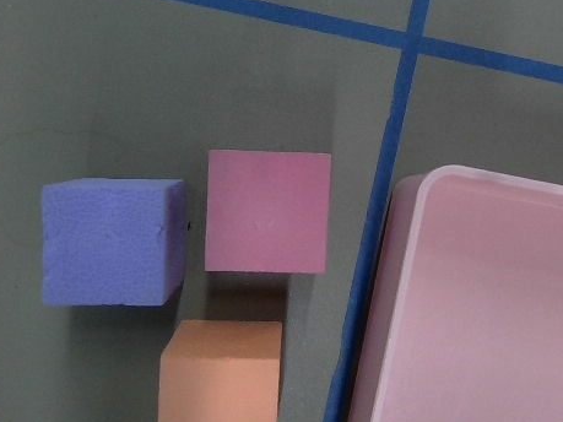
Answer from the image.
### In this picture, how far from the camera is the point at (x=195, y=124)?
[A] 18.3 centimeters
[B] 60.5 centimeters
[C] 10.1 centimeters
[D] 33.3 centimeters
[D] 33.3 centimeters

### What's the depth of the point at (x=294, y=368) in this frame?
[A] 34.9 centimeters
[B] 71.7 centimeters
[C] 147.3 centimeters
[A] 34.9 centimeters

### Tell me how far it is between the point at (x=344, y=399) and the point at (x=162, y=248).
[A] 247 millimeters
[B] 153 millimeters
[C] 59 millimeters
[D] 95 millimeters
[B] 153 millimeters

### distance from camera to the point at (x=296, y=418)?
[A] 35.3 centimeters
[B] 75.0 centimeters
[A] 35.3 centimeters

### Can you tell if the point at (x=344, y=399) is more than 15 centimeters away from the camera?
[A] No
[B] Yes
[B] Yes

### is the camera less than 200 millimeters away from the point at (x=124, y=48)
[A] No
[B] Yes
[A] No

